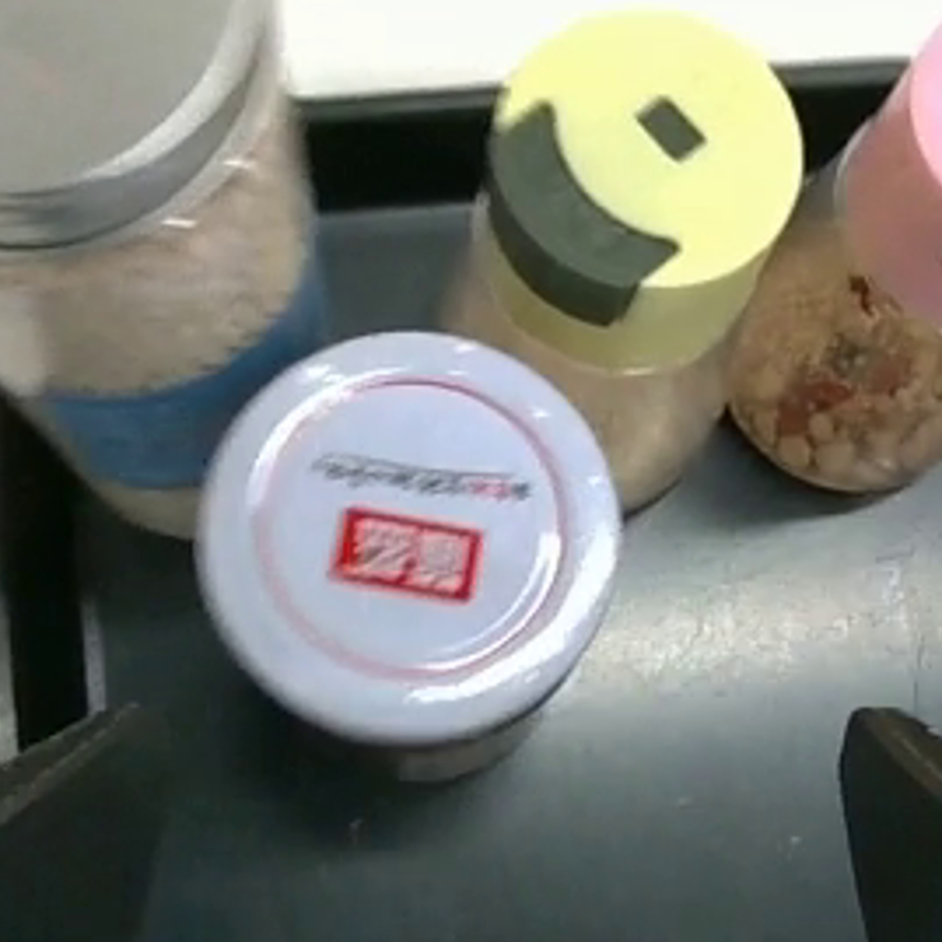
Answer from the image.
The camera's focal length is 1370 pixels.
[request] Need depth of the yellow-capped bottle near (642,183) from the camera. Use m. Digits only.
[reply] 0.20
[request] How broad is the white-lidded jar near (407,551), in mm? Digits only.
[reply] 61
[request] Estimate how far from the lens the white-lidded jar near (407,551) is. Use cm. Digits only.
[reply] 20
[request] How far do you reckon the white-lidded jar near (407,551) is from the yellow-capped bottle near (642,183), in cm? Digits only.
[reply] 6
